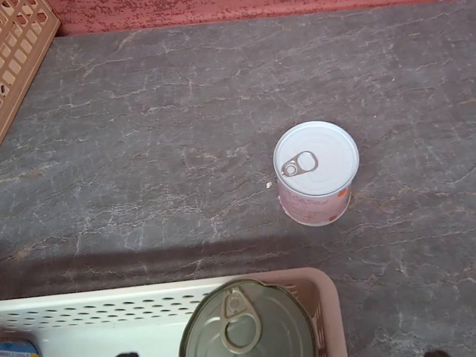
depth of the white-topped can at (315, 158): 10.6 in.
the white-topped can at (315, 158) grip opening: 2.8 in.
